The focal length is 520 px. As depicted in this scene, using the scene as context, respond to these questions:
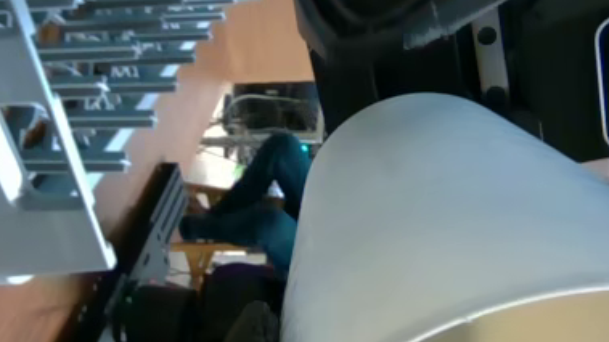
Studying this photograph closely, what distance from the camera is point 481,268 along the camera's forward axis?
67mm

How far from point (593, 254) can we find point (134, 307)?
0.421 m

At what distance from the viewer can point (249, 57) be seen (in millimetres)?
912

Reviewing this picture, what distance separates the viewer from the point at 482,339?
0.125 meters

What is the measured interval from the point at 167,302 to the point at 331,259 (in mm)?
370

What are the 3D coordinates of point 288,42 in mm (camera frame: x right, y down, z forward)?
(-29, -223, 892)

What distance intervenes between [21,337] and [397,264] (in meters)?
0.374

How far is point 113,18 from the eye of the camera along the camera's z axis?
43.2cm

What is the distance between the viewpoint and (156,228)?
0.543m

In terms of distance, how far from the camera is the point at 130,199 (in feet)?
1.758

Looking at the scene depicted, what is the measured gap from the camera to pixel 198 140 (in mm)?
746

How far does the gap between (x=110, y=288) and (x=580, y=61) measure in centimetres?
40.6

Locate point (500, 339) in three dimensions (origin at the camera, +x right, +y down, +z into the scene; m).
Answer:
(0.045, 0.039, 0.124)

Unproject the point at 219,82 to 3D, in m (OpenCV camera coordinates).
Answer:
(-0.142, -0.147, 0.853)

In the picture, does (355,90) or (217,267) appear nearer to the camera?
(355,90)

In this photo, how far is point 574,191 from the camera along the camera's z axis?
0.083 meters

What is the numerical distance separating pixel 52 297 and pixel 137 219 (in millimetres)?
154

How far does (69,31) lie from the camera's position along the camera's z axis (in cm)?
39.5
